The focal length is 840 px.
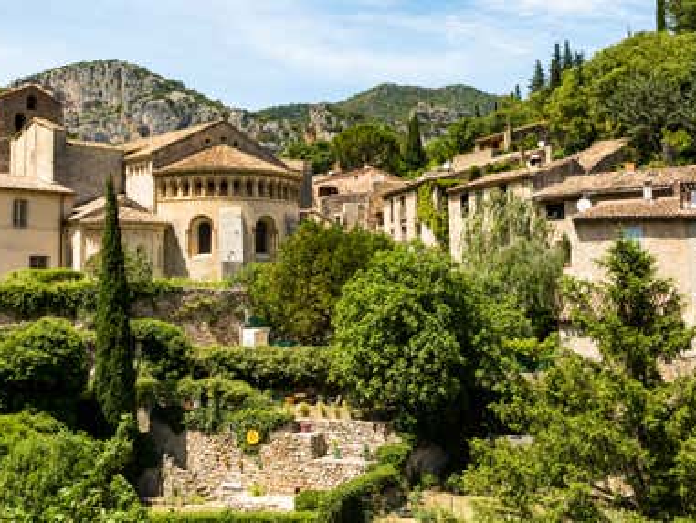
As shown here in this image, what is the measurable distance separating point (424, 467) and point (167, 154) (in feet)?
84.3

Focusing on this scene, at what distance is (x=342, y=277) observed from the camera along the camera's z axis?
1423 inches

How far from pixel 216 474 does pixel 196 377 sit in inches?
168

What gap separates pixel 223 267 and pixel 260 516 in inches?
781

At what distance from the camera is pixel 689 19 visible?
7131cm

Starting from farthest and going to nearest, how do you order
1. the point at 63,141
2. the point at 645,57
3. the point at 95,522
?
1. the point at 645,57
2. the point at 63,141
3. the point at 95,522

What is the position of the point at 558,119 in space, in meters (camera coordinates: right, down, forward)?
(16.34, -11.01, 64.55)

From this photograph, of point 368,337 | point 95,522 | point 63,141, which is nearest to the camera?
point 95,522

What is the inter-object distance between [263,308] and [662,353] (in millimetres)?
21824

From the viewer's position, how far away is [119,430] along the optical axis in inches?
1057

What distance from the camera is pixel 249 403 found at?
30623mm

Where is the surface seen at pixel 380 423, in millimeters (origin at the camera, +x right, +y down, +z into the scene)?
(1192, 5828, 30212)

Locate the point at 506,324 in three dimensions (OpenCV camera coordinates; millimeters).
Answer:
(6039, 2395, 31610)

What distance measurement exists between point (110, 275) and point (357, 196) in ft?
134

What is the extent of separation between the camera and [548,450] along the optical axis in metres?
17.9

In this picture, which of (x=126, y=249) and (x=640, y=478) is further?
(x=126, y=249)

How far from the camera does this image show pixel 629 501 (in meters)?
18.6

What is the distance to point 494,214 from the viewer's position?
1653 inches

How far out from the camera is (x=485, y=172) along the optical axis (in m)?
49.6

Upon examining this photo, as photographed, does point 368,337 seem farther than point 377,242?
No

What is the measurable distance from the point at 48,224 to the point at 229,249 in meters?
8.85

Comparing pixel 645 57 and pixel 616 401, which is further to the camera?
pixel 645 57

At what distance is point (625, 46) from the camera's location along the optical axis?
218 ft
